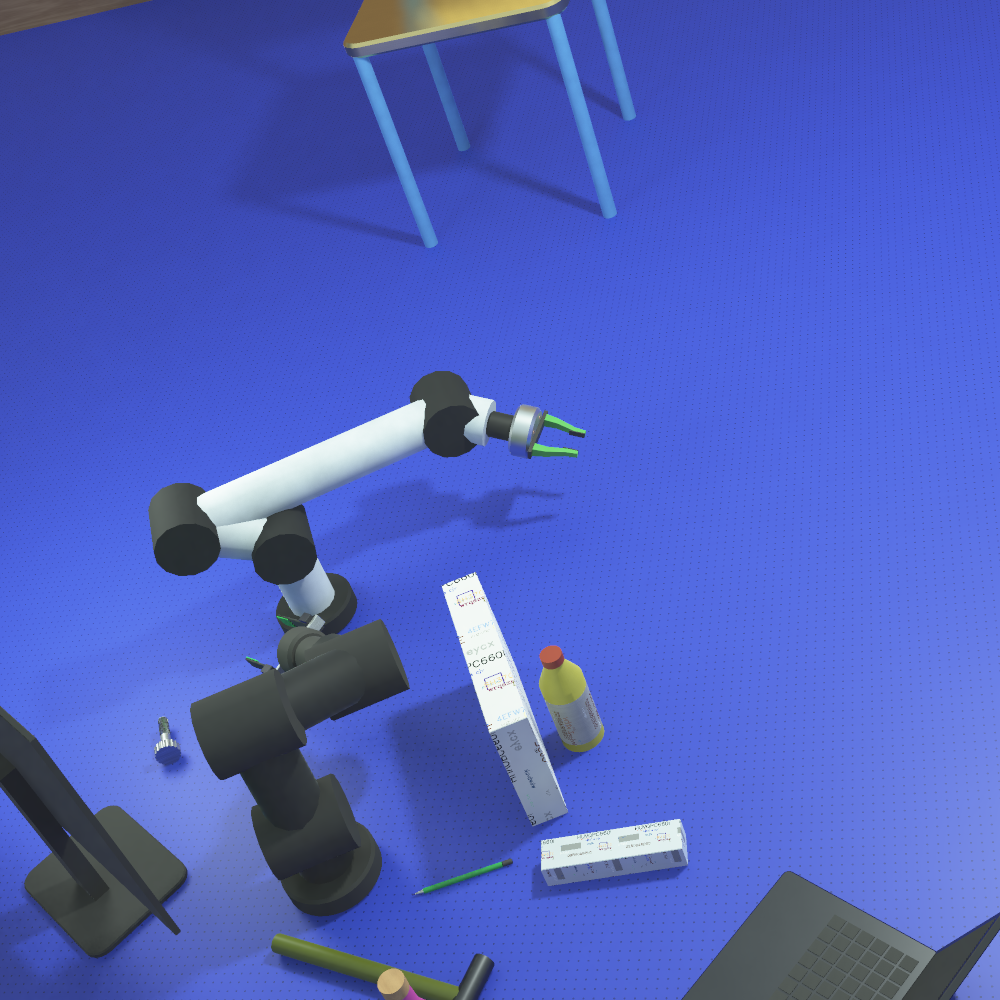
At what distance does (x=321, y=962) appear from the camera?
1.946 meters

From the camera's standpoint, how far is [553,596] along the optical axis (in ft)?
7.671

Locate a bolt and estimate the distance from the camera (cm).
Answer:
(166, 745), 229.1 cm

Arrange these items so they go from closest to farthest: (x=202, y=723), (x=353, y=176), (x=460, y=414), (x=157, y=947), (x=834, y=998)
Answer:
(x=834, y=998)
(x=202, y=723)
(x=157, y=947)
(x=460, y=414)
(x=353, y=176)

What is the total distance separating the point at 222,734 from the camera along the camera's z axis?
6.087ft

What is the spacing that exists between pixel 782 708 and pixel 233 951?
2.564 feet

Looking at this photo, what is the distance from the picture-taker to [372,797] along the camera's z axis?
2149 millimetres

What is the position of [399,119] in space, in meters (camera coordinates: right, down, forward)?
(-0.237, -0.898, 3.687)

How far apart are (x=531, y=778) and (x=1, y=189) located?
2.742 meters

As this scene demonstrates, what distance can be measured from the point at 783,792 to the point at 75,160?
2.855 m

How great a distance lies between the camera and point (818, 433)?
2434 mm

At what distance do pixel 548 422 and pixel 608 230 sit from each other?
2.504 ft

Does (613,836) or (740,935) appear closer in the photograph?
(740,935)

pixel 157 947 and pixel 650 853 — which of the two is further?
pixel 157 947

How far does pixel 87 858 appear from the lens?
220.7 cm

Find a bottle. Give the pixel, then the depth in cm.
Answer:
(569, 701), 203.5 cm

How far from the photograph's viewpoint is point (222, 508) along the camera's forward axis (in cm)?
228.4

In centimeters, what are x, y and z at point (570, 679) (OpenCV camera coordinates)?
(9.1, 23.3, 202.6)

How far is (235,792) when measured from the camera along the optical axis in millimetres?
2232
